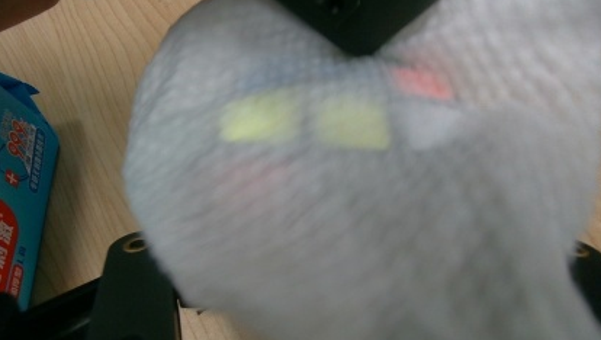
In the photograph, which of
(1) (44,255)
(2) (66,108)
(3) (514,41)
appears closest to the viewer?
(3) (514,41)

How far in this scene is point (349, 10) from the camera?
0.222 ft

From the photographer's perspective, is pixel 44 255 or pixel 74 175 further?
pixel 74 175

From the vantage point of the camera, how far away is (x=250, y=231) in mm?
65

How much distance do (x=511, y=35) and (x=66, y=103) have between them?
23.6cm

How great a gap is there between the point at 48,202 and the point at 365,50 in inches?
6.54

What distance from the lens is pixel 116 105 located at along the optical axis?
197 millimetres

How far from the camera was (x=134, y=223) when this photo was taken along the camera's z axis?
14.9 centimetres

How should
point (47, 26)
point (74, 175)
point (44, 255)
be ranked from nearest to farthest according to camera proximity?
point (44, 255) < point (74, 175) < point (47, 26)

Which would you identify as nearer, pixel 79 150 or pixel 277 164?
pixel 277 164

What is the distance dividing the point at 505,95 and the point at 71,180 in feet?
0.628

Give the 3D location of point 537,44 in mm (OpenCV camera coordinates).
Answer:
(48, -25, 63)

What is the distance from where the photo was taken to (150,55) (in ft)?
0.742

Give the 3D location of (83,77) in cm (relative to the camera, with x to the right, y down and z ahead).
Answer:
(-14.9, -6.3, 21.4)

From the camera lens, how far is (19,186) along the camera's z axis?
0.134 m

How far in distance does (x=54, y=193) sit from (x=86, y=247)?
0.132 feet

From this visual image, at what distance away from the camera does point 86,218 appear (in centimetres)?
15.1

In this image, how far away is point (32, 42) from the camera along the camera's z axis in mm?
240

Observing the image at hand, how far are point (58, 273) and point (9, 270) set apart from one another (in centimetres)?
2.0

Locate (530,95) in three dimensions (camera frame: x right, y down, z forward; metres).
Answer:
(0.047, -0.015, 0.064)

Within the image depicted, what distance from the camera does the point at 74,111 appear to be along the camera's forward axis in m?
0.195

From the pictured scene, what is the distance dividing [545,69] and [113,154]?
18.9cm

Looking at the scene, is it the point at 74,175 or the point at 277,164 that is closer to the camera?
the point at 277,164
